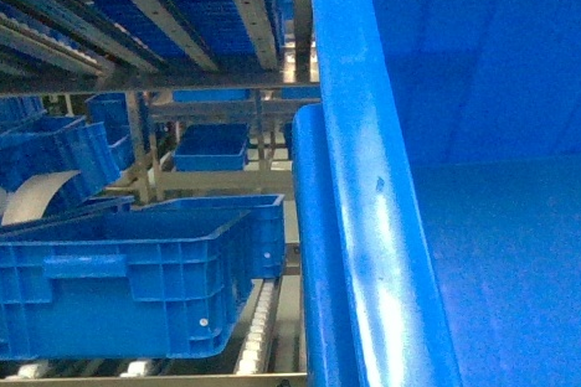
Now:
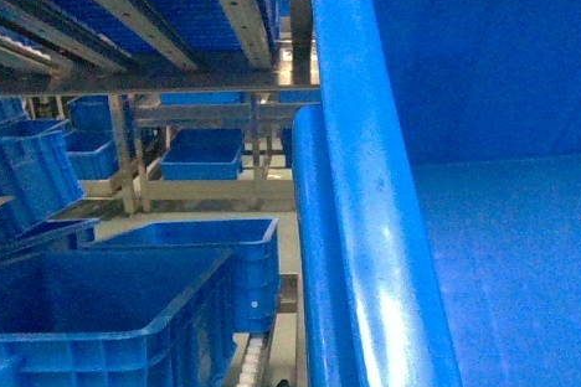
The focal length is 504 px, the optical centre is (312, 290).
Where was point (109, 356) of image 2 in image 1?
[184, 253]
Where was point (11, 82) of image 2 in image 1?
[67, 82]
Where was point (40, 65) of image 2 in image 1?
[89, 67]
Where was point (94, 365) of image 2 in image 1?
[174, 259]
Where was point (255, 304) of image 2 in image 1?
[267, 255]
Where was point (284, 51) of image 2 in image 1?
[288, 55]
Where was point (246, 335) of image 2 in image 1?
[260, 280]
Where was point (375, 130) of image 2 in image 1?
moved
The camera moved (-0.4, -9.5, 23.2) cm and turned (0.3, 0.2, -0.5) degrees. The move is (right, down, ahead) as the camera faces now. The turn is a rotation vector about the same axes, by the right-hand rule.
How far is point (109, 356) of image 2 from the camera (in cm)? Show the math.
Match in image 1: (184, 253)
Lens distortion: small
Without the rotation = (184, 253) rotated by (-0.3, -0.2, 0.5) degrees = (182, 254)
Disparity in y = 254 - 356 = -102 px
Pixels from centre = 254 - 290 = -36 px
Depth = (focal length × move down - pixels from centre × move ahead) / disparity = (504 × (-9.5) - (-36) × 23.2) / (-102) = (-4788 - (-835.2)) / (-102) = -3952.8 / (-102) = 38.8 cm
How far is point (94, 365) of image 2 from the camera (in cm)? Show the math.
Match in image 1: (174, 259)
Lens distortion: small
Without the rotation = (174, 259) rotated by (-0.3, -0.2, 0.5) degrees = (172, 260)
Disparity in y = 260 - 365 = -105 px
Pixels from centre = 260 - 290 = -30 px
Depth = (focal length × move down - pixels from centre × move ahead) / disparity = (504 × (-9.5) - (-30) × 23.2) / (-105) = (-4788 - (-696)) / (-105) = -4092 / (-105) = 39.0 cm
